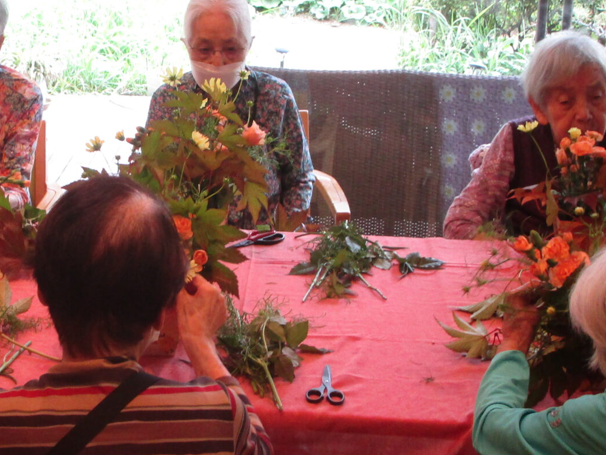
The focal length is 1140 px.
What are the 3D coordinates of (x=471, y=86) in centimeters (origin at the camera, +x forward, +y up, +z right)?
(379, 46, 54)

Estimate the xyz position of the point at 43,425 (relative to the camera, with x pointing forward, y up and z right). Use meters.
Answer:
(1.47, -0.26, -0.34)

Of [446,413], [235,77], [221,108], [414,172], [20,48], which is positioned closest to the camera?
[446,413]

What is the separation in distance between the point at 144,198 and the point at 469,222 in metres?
1.62

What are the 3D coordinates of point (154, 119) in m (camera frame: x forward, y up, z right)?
(3.25, 0.31, -0.43)

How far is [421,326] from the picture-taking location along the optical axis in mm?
2256

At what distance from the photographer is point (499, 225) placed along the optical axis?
9.74 ft

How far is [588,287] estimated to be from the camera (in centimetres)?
172

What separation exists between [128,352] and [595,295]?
670 mm

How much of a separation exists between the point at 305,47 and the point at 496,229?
1.86 meters

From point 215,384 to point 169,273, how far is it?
166 millimetres

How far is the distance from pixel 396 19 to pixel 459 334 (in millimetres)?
2633

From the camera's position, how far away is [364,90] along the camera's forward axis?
12.5 ft

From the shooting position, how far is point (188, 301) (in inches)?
75.9

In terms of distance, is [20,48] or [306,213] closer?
[306,213]

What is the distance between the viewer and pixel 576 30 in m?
4.26

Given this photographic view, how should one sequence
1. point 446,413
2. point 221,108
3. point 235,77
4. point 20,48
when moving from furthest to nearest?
point 20,48, point 235,77, point 221,108, point 446,413

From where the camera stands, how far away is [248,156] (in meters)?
2.40

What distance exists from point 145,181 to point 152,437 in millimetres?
916

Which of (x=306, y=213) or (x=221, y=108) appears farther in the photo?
(x=306, y=213)

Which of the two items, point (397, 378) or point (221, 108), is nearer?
point (397, 378)

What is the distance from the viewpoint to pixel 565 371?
6.32 feet

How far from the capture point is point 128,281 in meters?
1.51
